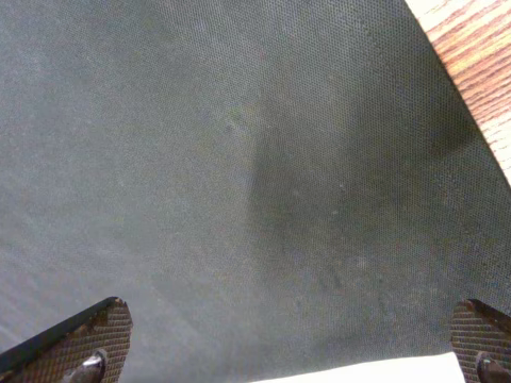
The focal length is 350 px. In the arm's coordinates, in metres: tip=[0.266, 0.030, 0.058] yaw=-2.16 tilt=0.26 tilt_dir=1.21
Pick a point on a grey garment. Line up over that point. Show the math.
Grey garment: at (226, 168)
Where the gripper would land: (329, 200)
Gap right in the image: about -0.049 m
Gap up in the image: about 0.008 m
Image right, in the arm's axes = (cos(yaw), sin(yaw)) = (cos(-2.16), sin(-2.16)) = (-0.556, -0.831)
Image up, in the arm's axes = (-sin(yaw), cos(yaw)) = (0.831, -0.556)
Move = gap right * image right + gap up * image up = -0.049 * (-0.556, -0.831) + 0.008 * (0.831, -0.556) = (0.034, 0.036) m
New position = tip + move = (0.266, 0.030) + (0.034, 0.036) = (0.300, 0.066) m
Length of the move = sqrt(0.034^2 + 0.036^2) = 0.050 m
Already lined up (within 0.02 m)? 0.050 >= 0.02, so no
